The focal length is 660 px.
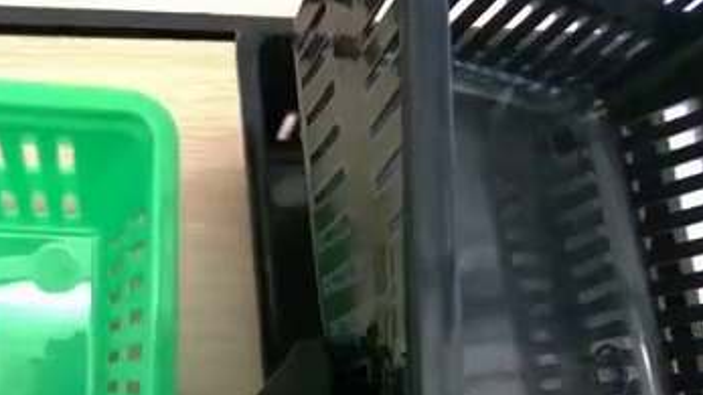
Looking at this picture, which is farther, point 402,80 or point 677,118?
point 677,118

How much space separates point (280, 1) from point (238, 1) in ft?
0.054

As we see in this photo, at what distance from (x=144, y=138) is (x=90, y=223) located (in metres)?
0.054

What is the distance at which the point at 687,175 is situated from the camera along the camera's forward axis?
0.180 metres

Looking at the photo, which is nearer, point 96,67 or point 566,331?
point 566,331

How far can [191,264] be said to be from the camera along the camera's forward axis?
0.602 ft

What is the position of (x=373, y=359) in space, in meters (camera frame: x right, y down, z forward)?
(0.003, 0.020, 0.080)

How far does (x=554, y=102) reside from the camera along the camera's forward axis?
18.2 cm

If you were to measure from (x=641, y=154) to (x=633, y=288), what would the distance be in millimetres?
37

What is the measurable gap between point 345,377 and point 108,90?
72 millimetres

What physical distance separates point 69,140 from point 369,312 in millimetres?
81

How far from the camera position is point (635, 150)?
19.0cm

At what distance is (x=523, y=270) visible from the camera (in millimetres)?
160

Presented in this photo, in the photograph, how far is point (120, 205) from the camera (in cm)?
15.4

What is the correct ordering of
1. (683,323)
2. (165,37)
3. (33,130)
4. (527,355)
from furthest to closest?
1. (165,37)
2. (683,323)
3. (527,355)
4. (33,130)

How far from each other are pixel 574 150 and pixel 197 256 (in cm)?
10.7

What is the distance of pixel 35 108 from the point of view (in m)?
0.119

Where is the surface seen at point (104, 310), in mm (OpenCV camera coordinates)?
(-65, 29, 163)

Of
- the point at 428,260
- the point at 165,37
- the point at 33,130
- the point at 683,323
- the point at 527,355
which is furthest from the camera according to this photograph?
the point at 165,37

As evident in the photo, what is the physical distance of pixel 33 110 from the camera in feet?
0.389

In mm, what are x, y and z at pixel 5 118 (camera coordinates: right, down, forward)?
(-67, -15, 121)

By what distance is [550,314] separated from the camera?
6.29 inches

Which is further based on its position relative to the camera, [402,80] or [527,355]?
[527,355]
